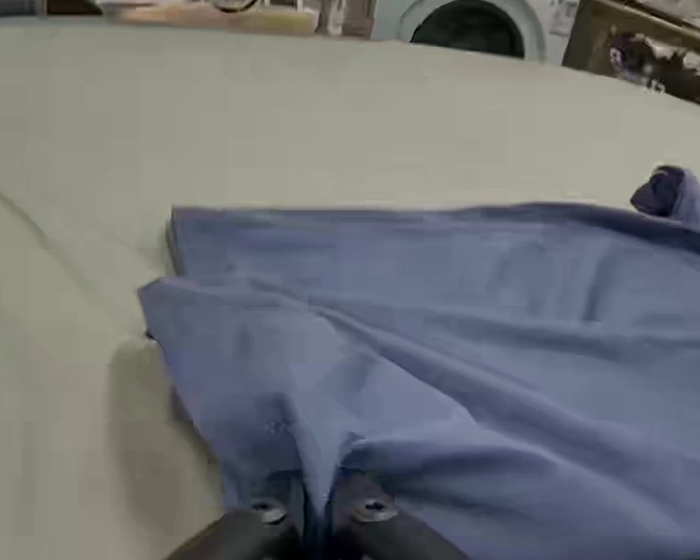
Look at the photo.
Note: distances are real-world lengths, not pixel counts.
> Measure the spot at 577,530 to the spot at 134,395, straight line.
0.207 m
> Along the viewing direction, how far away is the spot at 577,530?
0.173 m
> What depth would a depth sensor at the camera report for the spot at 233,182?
0.404 m
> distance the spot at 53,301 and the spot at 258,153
0.247 m
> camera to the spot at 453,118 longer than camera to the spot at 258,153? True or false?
true
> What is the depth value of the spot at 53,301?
0.267 m
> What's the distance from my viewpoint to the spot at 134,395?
0.233 m
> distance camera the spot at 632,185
0.565 m
